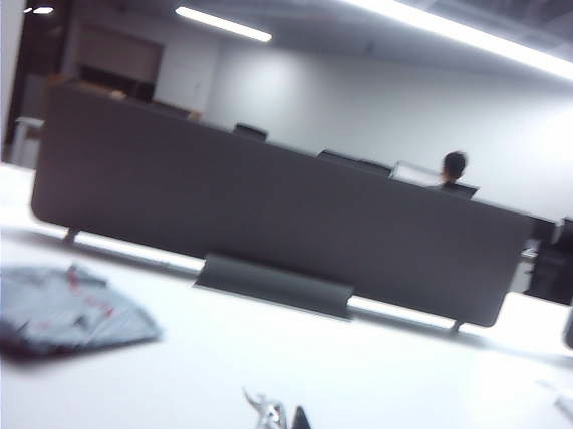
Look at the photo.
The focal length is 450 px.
- From where this photo was taken, how far away is the folded striped cloth?
- 691 mm
- Would a 100 mm slot accommodate the grey divider screen widthwise?
- no
- Figure out the length of the grey divider screen.
- 1189 mm
- Depth-wise, which is further back, the grey divider screen or the white table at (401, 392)?
- the grey divider screen
